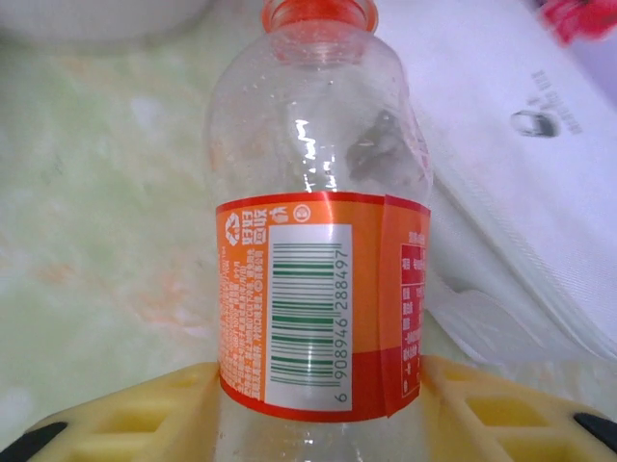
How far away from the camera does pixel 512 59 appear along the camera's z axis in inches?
9.90

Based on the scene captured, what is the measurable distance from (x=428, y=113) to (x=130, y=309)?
0.18 m

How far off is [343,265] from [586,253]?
201 mm

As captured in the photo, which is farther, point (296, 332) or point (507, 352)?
point (507, 352)

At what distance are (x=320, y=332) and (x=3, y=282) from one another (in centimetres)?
16.7

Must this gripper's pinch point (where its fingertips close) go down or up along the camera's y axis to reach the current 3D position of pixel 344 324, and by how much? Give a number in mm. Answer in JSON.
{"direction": "up", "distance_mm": 20}

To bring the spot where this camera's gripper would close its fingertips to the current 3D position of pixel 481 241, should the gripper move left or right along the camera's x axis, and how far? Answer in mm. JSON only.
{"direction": "right", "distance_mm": 86}

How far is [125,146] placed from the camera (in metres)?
0.21

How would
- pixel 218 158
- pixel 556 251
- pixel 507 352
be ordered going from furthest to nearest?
pixel 507 352 > pixel 556 251 > pixel 218 158

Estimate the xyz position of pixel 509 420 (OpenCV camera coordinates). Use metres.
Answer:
(0.038, 0.036, 0.071)

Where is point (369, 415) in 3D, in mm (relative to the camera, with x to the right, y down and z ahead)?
(10, 33, 66)

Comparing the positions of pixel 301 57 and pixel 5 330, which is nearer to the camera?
pixel 301 57

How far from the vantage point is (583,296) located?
7.33 inches

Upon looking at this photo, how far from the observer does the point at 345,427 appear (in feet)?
0.22

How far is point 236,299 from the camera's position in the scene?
7.6 centimetres

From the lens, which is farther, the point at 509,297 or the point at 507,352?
the point at 507,352

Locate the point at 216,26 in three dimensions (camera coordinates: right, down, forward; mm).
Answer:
(-69, -149, 270)

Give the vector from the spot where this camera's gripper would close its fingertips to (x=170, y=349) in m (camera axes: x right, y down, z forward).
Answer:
(-0.070, 0.021, 0.089)

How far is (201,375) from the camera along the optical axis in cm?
8.2

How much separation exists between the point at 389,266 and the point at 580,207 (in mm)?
211

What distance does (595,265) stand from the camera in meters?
0.20

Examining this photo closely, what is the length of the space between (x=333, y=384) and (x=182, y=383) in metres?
0.03

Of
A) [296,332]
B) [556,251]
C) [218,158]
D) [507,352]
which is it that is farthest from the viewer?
[507,352]

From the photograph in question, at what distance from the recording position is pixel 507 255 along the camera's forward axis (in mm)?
187

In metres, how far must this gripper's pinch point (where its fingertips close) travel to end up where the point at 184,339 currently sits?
0.11

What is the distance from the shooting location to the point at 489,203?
0.18m

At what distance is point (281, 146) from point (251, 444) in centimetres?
6.0
